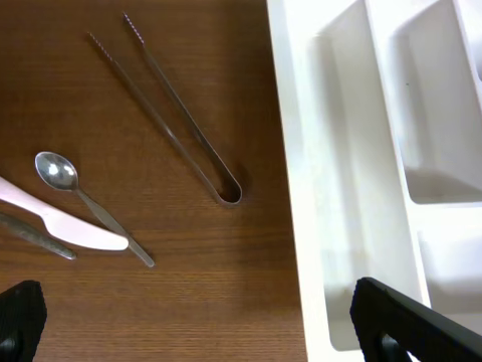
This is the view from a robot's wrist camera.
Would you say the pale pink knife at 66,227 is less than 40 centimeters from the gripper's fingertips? yes
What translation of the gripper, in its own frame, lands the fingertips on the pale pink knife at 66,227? 11.8 centimeters left, 9.0 centimeters down, 16.9 centimeters forward
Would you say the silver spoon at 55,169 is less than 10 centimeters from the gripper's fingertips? no
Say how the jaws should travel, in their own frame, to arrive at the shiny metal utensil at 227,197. 2.5 centimeters right, 7.2 centimeters down, 19.2 centimeters forward
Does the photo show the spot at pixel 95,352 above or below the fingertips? below
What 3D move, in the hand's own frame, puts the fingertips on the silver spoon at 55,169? 12.6 centimeters left, 4.2 centimeters down, 18.7 centimeters forward
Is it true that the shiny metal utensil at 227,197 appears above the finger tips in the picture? yes
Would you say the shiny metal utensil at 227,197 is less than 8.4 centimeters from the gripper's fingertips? no
